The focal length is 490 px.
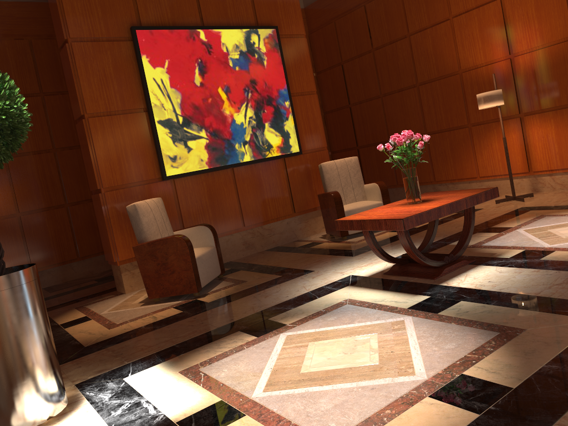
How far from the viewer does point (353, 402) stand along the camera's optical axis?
2103 millimetres

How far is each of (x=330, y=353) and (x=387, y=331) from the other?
1.22ft

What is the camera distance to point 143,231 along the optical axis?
4704mm

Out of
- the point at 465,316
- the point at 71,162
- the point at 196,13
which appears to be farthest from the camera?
the point at 71,162

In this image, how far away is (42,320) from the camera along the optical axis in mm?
2599

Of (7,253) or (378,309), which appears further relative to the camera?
(7,253)

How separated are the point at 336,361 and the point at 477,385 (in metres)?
0.73

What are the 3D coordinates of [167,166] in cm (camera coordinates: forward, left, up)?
(557, 132, 31)

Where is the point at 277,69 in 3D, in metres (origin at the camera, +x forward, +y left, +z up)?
(6.52, 0.08, 1.65)

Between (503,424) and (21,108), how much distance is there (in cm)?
269

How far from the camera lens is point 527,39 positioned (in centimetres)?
637

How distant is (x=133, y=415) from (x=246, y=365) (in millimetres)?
634

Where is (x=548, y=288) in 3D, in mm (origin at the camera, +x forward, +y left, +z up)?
(2993, -1613, -581)

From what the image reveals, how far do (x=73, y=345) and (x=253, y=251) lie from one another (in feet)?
9.16

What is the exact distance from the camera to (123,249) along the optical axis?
17.4 feet

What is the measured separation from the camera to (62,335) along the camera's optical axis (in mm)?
4128

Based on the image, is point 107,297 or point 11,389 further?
point 107,297

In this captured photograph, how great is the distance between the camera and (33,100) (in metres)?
6.88

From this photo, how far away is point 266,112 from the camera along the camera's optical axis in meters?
6.38

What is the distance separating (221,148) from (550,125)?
4.23 metres

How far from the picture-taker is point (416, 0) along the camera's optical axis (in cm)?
760

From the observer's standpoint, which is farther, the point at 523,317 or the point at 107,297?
the point at 107,297

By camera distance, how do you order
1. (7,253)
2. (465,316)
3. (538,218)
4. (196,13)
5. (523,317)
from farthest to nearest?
(7,253)
(196,13)
(538,218)
(465,316)
(523,317)
